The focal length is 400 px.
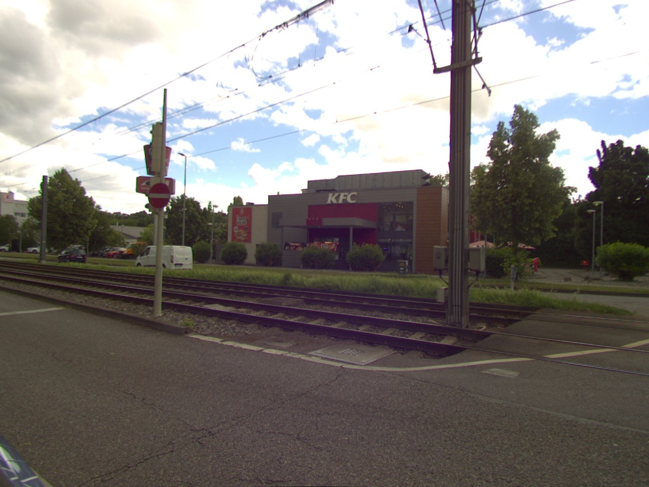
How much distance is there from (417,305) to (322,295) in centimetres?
441

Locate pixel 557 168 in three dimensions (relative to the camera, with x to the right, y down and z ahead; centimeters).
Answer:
(1196, -375, 2098)

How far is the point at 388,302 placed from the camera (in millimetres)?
12180

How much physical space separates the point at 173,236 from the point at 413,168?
3282cm

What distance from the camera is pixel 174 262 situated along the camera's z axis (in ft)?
87.4

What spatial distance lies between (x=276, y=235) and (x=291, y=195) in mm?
4656

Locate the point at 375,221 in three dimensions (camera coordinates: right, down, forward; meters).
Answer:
(5.01, -2.05, 39.54)

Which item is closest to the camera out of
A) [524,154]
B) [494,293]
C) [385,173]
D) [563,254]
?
[494,293]

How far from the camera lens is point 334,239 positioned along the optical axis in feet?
138

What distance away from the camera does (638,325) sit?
7.49 m

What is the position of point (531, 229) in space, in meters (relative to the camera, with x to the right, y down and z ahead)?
(10.82, -0.73, 21.37)

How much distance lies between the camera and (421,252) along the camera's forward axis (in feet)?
123

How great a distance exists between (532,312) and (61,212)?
190 feet

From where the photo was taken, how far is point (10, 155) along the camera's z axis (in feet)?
74.2

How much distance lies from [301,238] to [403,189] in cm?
1217

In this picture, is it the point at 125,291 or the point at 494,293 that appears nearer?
the point at 494,293

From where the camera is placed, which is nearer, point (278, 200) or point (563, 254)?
point (278, 200)

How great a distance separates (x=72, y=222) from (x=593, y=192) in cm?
6289

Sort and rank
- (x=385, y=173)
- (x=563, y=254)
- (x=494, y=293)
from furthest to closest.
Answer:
(x=563, y=254) → (x=385, y=173) → (x=494, y=293)

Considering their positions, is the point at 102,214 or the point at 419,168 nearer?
the point at 419,168

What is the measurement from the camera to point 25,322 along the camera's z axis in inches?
302

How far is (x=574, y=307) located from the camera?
10001mm

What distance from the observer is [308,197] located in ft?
143
